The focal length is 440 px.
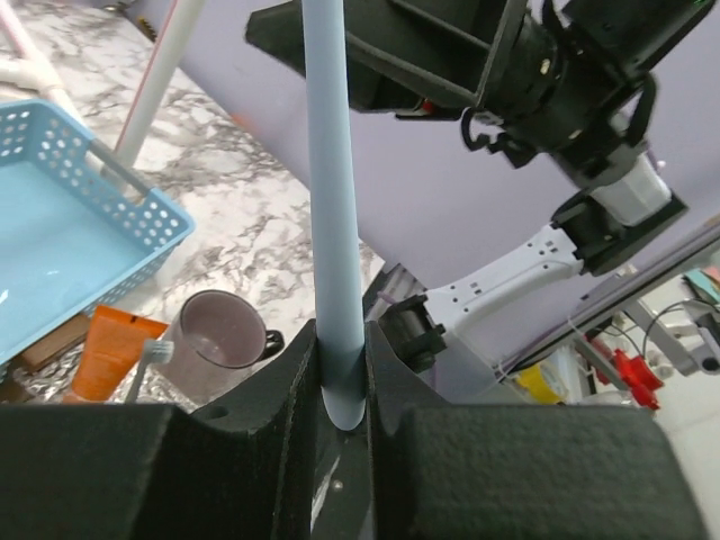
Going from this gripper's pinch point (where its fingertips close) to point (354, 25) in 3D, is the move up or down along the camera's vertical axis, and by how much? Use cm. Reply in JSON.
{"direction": "up", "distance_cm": 11.1}

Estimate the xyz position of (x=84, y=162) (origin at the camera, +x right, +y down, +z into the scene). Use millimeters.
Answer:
(-308, -125, 483)

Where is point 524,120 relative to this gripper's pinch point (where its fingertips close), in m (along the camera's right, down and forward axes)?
(0.103, -0.111, 0.112)

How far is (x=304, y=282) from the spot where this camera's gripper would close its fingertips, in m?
0.547

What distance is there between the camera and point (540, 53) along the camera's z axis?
9.13 inches

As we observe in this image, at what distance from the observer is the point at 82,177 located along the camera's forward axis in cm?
48.8

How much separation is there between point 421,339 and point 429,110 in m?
0.355

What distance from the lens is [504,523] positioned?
0.029 metres

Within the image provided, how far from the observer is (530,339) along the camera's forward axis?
85.5 centimetres

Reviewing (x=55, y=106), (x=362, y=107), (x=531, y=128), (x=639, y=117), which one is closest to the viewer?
(x=362, y=107)

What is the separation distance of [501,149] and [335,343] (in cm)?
23.7

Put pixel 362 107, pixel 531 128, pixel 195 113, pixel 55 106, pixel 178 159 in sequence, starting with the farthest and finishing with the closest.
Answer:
pixel 195 113, pixel 178 159, pixel 55 106, pixel 531 128, pixel 362 107

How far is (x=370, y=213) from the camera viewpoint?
879 millimetres

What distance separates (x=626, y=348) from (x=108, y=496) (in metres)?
1.755

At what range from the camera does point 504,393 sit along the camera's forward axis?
866 mm

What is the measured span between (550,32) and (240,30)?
726 mm

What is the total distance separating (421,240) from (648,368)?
0.956 metres

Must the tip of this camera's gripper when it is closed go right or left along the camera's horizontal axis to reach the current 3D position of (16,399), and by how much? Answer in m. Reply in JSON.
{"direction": "left", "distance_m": 0.263}

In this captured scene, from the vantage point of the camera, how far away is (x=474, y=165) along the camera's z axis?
0.775 m

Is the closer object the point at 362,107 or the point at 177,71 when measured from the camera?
the point at 362,107

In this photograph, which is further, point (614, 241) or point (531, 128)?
point (614, 241)

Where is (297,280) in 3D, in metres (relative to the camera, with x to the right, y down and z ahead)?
(-0.102, 0.008, 0.683)

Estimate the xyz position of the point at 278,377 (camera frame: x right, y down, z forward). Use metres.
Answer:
(-0.018, 0.022, 0.095)

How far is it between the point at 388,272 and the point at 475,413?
2.802ft

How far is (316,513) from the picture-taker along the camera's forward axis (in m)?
0.465

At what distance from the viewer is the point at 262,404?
80 millimetres

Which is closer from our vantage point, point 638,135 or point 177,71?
point 638,135
